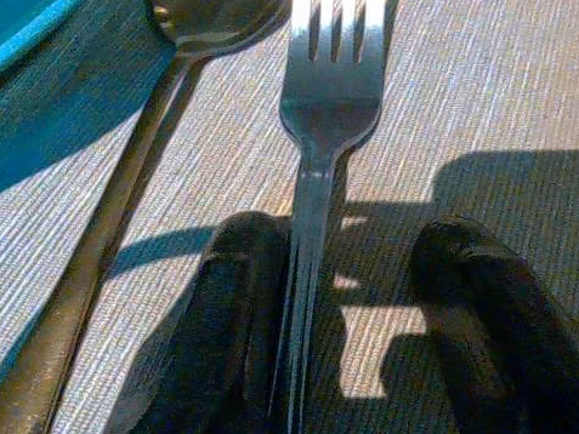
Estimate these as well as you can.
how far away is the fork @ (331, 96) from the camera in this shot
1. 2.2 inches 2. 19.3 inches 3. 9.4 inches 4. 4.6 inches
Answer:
4
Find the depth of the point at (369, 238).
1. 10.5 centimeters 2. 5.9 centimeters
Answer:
1
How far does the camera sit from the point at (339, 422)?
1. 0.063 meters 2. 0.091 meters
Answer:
2
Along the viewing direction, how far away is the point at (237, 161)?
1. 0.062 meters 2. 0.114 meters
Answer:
2
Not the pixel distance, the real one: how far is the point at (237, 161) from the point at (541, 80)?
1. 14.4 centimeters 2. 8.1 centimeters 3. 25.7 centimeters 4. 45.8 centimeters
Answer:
2
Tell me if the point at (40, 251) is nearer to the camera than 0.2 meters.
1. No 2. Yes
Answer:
2
